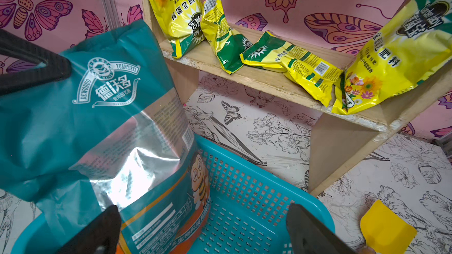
Operator: Going 10 centimeters along the direction the fingers point: short of the teal foil bag at 83,143 still?
Robot: no
Operator: Left of the end effector or right of it, where's the blue basket at 243,243?
Robot: right
Operator: Along the approach direction, how far must the gripper still advance to reach the blue basket at 243,243? Measure in cm. Leave out the unit.
Robot: 11.9
Operator: For alignment with the teal foil bag at 83,143, how should the TCP move sideways and vertically in the tool frame? Measure in cm. Leave out the unit. Positive means right and down.
Robot: (-9.7, -0.9)
